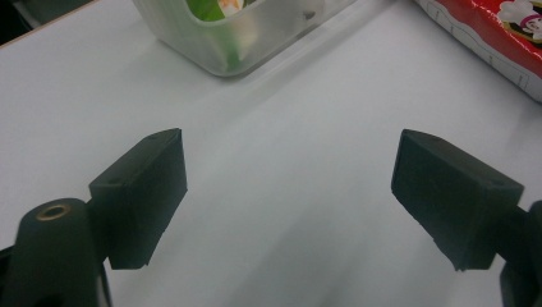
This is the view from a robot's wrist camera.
Query: If you measured straight from the spot at pixel 331,204 to the spot at pixel 193,204 with a ruler, what would you get?
1: 7.7 cm
2: 4.4 cm
Result: 1
Query: If I'm looking through this camera, how far away is the spot at pixel 515,124?
1: 10.1 cm
2: 16.3 cm
3: 6.3 cm
Result: 2
Query: What is the distance between the camera and the spot at pixel 32,211?
1: 3.2 cm
2: 14.0 cm
3: 29.1 cm
4: 6.7 cm
Result: 4
Query: What distance is there between the spot at pixel 436,154 and the spot at pixel 295,227?
1: 23.8 cm
2: 7.9 cm
3: 4.6 cm
4: 13.7 cm
Result: 2
Query: whats closer to the camera the spot at pixel 379,53 or the spot at pixel 193,204
1: the spot at pixel 379,53
2: the spot at pixel 193,204
Result: 2
